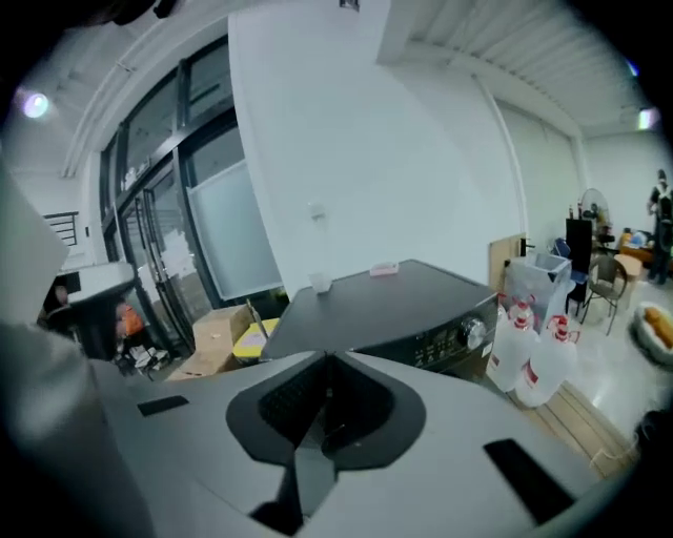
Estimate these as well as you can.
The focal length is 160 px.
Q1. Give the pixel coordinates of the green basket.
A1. I don't see a green basket.

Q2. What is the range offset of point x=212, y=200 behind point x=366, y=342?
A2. 915 mm.

